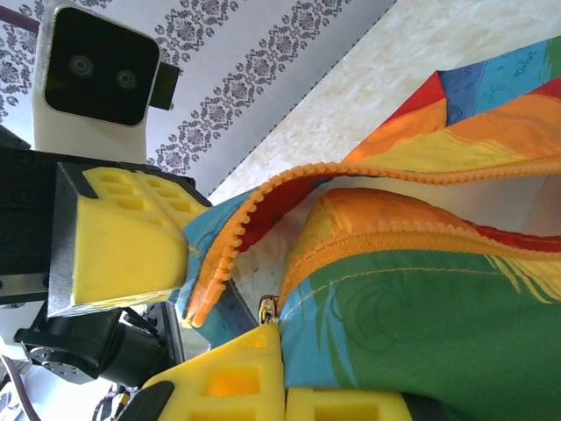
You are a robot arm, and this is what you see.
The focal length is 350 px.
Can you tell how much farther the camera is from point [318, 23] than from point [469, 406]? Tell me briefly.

Just about 23.1 inches.

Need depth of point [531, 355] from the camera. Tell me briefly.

Estimated at 2.5 inches.

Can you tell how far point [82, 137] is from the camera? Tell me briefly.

Point [82, 137] sits about 6.1 inches away.

